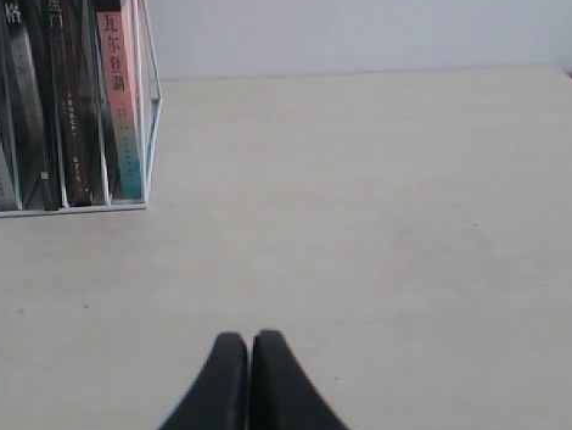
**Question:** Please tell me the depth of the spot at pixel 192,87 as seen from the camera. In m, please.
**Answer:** 0.644

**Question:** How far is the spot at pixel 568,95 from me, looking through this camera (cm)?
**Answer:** 62.7

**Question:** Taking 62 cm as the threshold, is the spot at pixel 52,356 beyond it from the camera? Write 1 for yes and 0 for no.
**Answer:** 0

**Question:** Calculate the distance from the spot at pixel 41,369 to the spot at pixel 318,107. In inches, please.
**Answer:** 14.8

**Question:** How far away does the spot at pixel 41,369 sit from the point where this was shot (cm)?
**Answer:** 32.8

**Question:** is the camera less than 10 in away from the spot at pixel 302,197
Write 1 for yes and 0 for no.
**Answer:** 0

